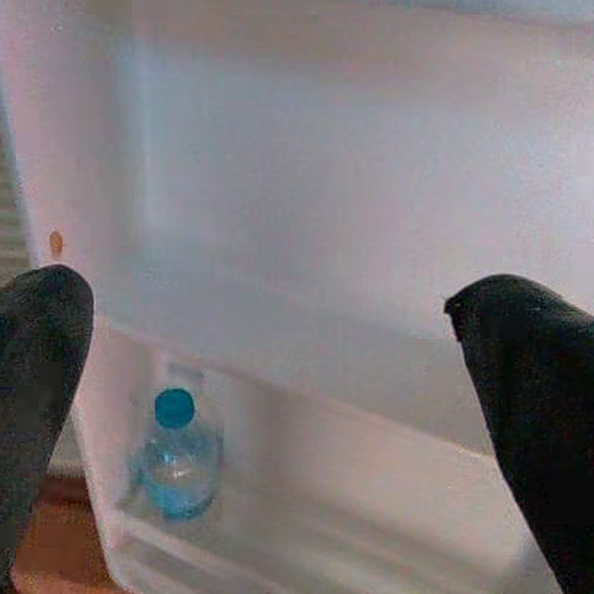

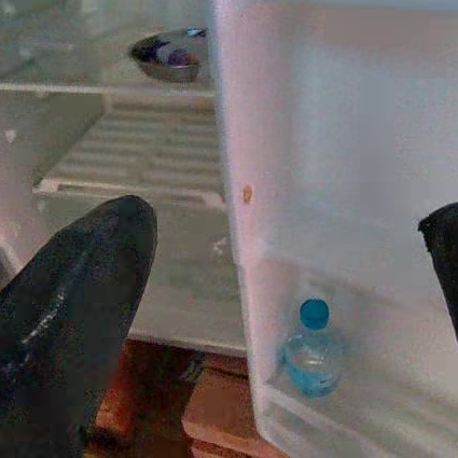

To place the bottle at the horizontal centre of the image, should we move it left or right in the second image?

left

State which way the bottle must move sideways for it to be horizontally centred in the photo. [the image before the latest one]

right

